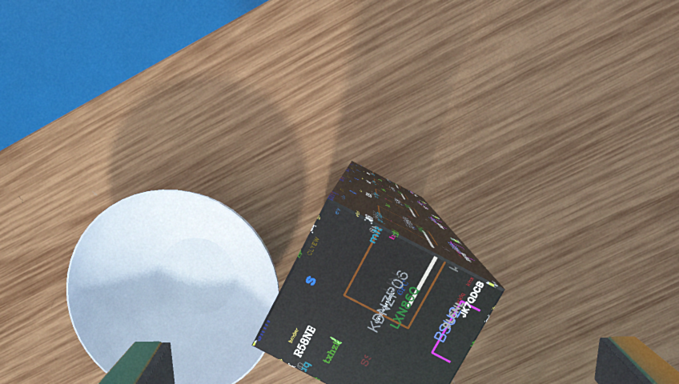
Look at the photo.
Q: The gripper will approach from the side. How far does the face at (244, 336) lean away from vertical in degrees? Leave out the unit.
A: 44
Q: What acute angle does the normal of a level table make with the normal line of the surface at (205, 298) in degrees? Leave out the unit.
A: 0
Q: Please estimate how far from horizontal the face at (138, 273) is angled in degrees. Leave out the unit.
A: 38
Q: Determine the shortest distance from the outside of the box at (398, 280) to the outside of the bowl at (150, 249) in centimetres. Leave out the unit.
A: 3
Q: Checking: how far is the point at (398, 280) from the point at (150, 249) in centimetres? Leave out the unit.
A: 28
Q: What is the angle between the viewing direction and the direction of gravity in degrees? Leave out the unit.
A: 7
